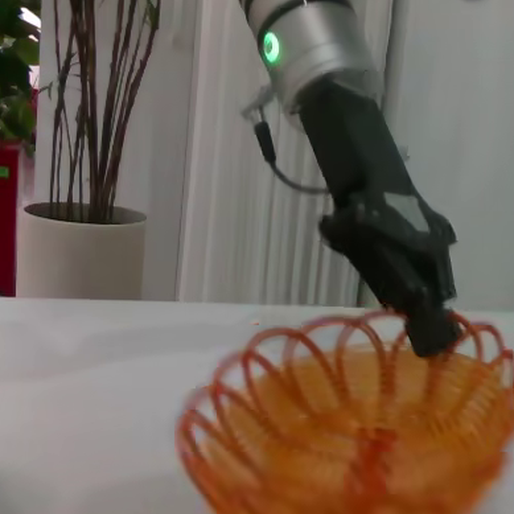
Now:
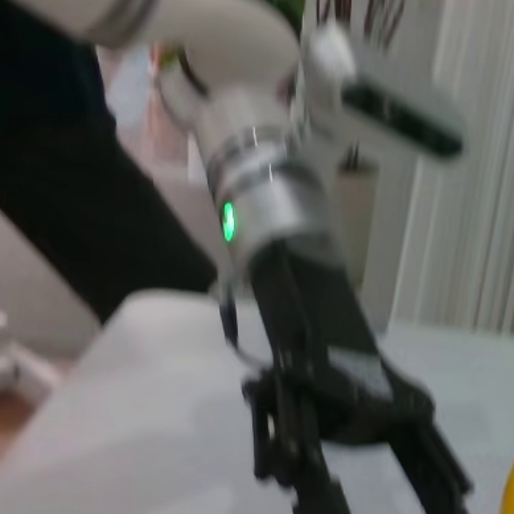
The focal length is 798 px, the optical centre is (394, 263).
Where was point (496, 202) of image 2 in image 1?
[267, 232]
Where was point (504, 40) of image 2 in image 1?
[260, 78]
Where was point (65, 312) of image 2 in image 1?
out of view
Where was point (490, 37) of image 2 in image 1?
[247, 75]
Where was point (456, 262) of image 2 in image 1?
[233, 293]
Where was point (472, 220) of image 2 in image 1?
[245, 250]
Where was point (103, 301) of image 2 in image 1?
out of view
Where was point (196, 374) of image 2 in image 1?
[27, 355]
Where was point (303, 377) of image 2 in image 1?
moved
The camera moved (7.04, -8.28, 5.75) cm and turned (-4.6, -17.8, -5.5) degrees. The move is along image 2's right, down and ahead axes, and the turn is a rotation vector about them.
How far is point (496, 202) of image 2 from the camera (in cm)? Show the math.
Match in image 1: (267, 232)
Lens distortion: small
Corrected for the turn = (267, 232) rotated by (4.6, 17.8, 5.5) degrees = (523, 167)
Parallax in y = 167 - 202 = -35 px
Pixels from centre = 167 - 263 = -96 px
Depth = (focal length * move down - pixels from centre * move ahead) / parallax = (798 * (-8.28) - (-96) * 5.75) / (-35) = (-6607.44 - (-552)) / (-35) = -6055.44 / (-35) = 173.0 cm
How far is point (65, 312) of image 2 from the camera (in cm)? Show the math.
Match in image 1: out of view, so can't triangulate
Depth ~ 209.9 cm
